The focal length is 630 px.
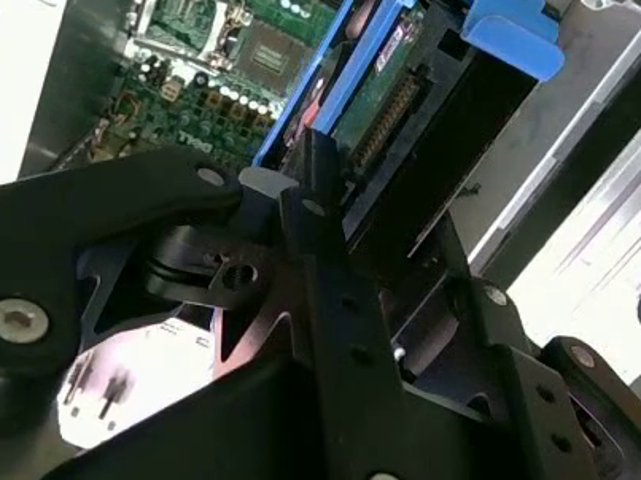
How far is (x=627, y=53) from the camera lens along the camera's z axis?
0.903 feet

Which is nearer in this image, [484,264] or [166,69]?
[484,264]

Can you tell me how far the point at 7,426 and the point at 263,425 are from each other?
28 millimetres

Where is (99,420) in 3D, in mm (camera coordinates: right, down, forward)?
(-232, 189, 655)

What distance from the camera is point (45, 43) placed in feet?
0.96

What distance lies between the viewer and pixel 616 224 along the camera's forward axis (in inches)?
19.90

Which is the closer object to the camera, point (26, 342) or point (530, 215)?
point (26, 342)

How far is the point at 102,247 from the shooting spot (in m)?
0.09

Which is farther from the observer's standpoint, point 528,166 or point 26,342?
point 528,166

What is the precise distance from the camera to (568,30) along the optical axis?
0.40 metres

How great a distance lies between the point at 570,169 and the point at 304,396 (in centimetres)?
25.8

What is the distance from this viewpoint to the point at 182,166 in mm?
109

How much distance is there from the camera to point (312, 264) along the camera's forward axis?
0.10m

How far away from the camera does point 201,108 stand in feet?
1.49

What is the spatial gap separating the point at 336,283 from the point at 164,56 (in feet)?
1.25

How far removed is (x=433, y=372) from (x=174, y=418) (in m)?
0.07

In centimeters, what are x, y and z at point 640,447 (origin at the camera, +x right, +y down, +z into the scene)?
(5.2, 3.4, 10.2)
